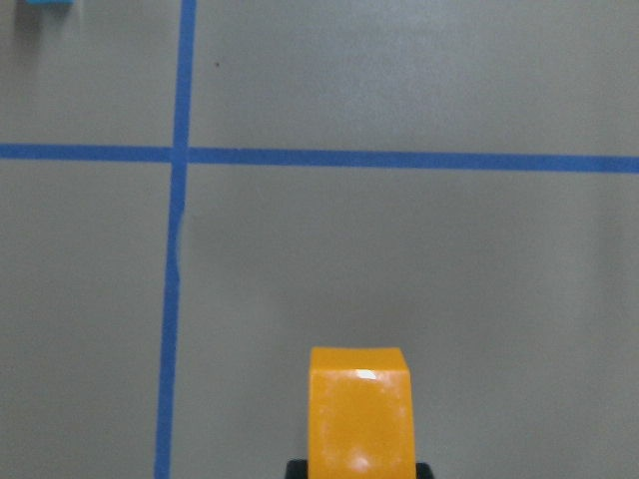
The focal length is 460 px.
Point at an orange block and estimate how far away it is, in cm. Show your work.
Position in the image: (360, 403)
Edges: (309, 413), (411, 413)
Span in pixels = 411 - 309 = 102 px
Physical span ≈ 3.3 cm
Distance from the camera = focal length * physical span / span in pixels = 460 * 3.3 / 102 = 14.9 cm
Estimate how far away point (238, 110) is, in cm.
28.6
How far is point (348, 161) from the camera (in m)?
0.281
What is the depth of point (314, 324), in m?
0.277
